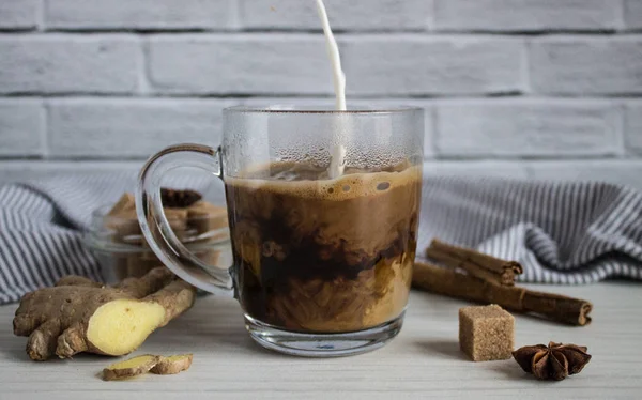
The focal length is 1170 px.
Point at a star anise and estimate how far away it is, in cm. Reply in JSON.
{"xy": [552, 359], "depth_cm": 41.7}
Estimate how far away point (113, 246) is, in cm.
53.2
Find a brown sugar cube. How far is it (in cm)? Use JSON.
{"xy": [486, 333], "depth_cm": 43.9}
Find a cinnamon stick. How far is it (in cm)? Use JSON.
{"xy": [500, 294], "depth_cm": 51.5}
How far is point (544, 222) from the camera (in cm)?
63.6
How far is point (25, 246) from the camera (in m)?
0.561
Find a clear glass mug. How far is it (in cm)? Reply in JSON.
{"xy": [307, 221], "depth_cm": 43.0}
